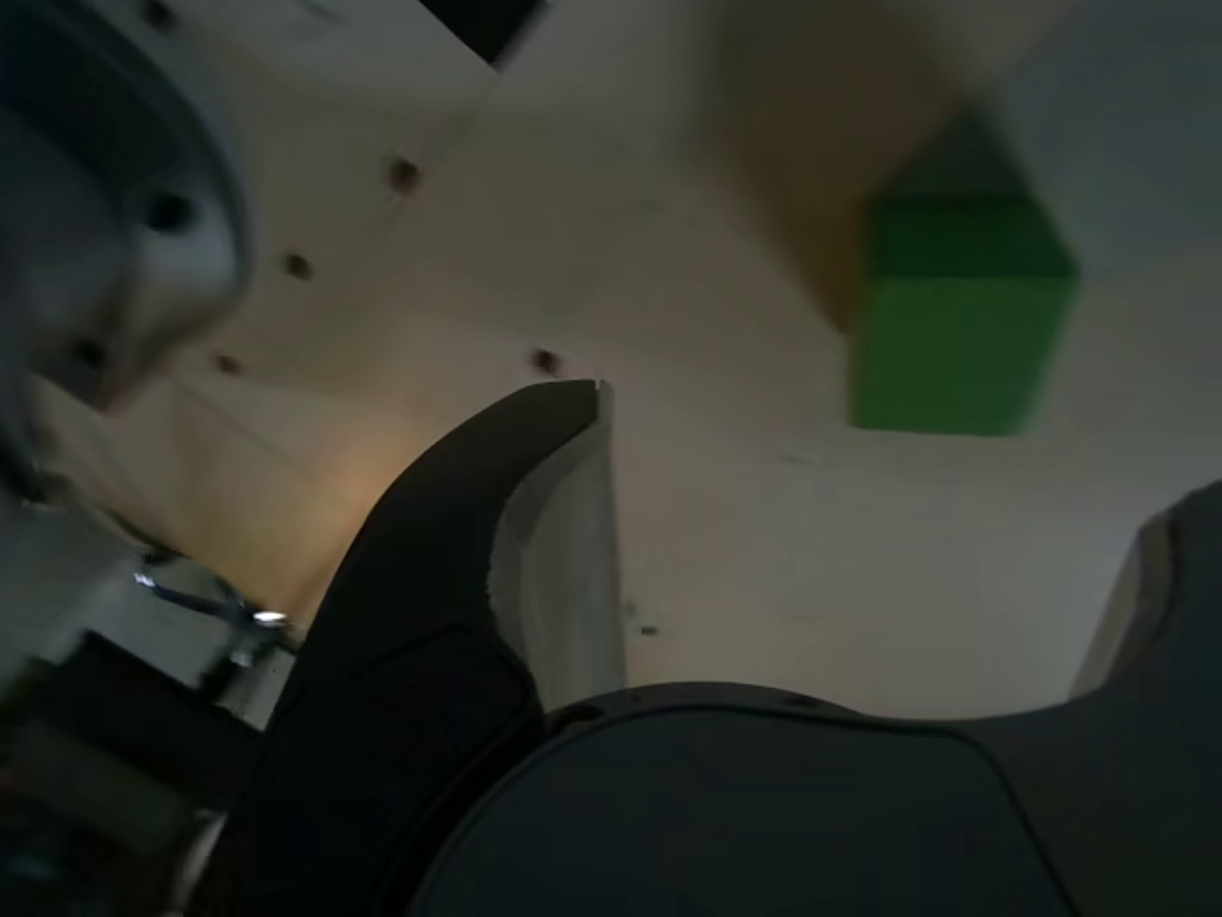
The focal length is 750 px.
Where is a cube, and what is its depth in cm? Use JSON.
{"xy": [961, 316], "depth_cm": 15.2}
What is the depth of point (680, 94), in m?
0.173
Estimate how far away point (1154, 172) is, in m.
0.161
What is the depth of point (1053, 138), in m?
0.162
